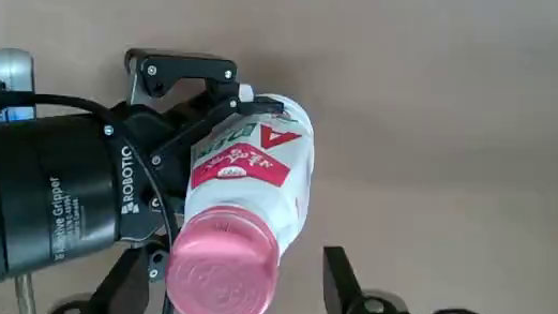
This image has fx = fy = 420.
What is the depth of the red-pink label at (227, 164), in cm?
20.7
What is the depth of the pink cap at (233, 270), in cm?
15.4
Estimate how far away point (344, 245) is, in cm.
35.2
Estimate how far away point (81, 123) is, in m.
0.210
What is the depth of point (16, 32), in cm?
34.4
